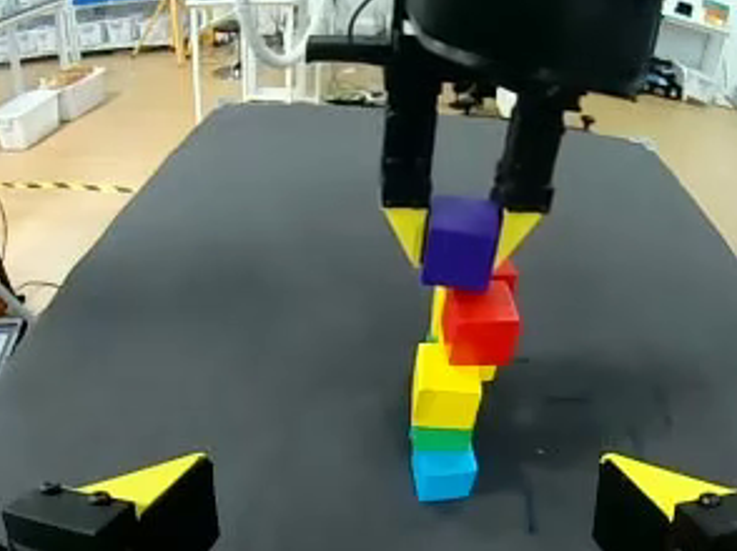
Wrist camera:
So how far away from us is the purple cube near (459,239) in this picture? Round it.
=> 9 inches
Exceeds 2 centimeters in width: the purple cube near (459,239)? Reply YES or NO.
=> YES
